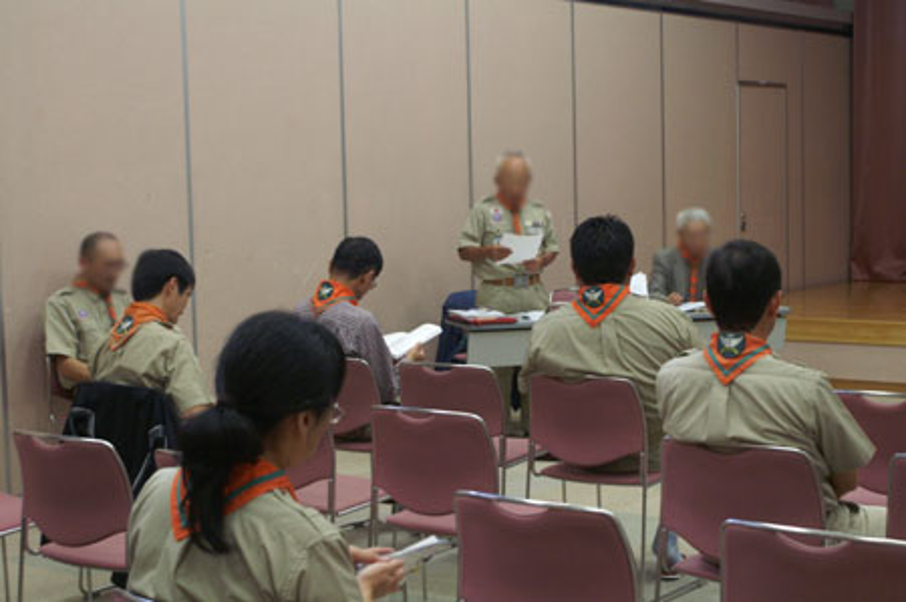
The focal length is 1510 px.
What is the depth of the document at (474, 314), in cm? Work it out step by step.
Opposite edges: (449, 314), (506, 314)
True span ≈ 31.9 cm
Span in pixels = 506 - 449 = 57 px
Distance from the camera = focal length * true span / span in pixels = 1510 * 31.9 / 57 = 845.1 cm
